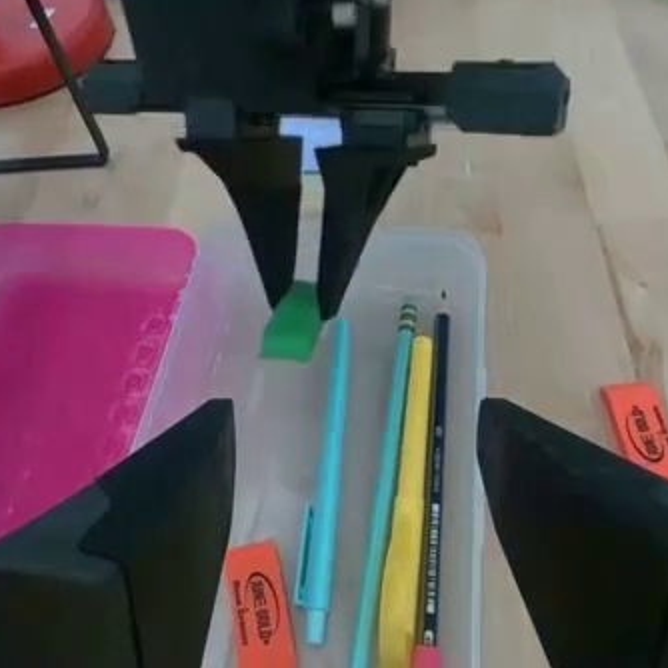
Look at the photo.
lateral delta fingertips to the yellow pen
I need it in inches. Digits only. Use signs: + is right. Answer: 0.9
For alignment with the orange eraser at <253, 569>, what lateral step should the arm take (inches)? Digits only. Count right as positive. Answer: -1.1
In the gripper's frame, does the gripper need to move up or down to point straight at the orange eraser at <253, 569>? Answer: down
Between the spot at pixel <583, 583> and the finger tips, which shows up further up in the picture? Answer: the finger tips
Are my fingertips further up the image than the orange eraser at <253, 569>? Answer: yes
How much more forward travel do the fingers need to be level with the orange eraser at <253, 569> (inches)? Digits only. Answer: 3.7
